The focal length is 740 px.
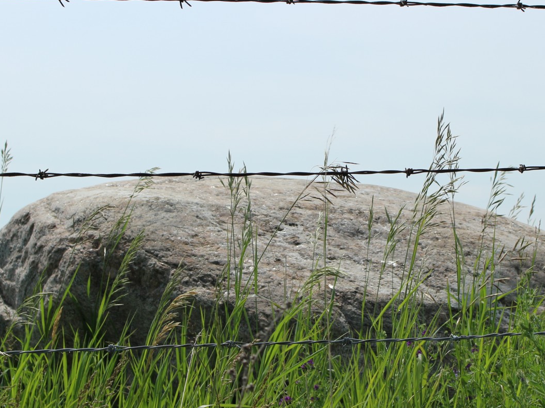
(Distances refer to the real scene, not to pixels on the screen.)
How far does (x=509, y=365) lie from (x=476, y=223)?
1.63 m

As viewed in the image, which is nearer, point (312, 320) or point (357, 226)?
point (312, 320)

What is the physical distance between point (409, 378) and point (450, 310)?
726 mm

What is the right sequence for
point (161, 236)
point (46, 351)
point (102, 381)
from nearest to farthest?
point (46, 351) → point (102, 381) → point (161, 236)

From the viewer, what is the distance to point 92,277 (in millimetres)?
3674

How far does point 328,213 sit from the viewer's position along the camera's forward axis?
4.01 m

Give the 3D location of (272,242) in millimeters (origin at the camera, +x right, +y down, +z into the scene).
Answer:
(3, 187, 3674)

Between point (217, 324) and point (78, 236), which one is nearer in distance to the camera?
point (217, 324)

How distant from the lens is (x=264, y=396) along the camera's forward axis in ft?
6.93

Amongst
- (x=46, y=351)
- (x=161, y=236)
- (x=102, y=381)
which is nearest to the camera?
(x=46, y=351)

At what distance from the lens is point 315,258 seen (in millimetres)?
3498

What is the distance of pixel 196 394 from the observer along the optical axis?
104 inches

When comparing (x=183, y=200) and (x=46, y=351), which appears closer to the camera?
(x=46, y=351)

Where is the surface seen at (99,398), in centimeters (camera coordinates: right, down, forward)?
(-65, 74, 291)

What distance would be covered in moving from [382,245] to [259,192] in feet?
2.71

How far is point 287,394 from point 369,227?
33.4 inches

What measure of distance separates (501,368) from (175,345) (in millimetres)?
1311

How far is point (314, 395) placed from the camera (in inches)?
107

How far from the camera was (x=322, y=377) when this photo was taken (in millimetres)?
2705

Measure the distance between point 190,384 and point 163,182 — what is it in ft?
5.66

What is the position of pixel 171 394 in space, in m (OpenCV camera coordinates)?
(-0.40, 0.77, 3.06)

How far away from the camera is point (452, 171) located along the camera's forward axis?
280 cm

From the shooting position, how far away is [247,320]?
9.93 ft
